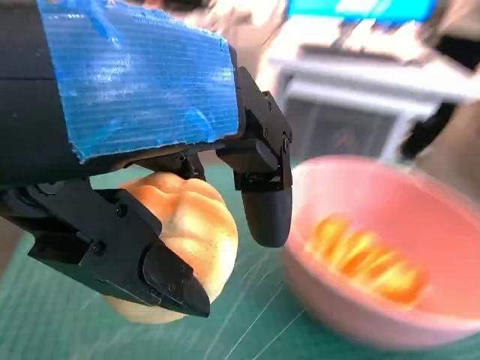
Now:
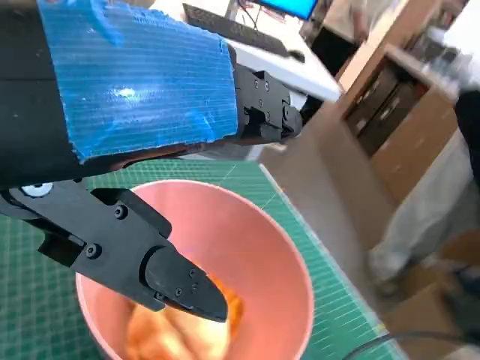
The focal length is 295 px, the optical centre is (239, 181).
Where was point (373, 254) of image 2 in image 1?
out of view
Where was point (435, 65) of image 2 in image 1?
out of view
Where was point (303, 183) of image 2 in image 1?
hidden
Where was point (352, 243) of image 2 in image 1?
out of view
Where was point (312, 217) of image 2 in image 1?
hidden
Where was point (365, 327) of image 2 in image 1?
out of view
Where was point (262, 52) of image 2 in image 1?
[376, 67]
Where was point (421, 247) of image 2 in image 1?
out of view
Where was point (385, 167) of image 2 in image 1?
out of view
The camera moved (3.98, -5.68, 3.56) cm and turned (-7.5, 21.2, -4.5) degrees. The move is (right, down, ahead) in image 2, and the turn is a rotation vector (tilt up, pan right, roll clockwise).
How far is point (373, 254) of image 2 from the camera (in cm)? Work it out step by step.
In image 1: out of view, so can't triangulate
Depth by eye: about 156.8 cm
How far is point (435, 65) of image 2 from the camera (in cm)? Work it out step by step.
In image 1: out of view, so can't triangulate
Depth by eye: about 230.3 cm
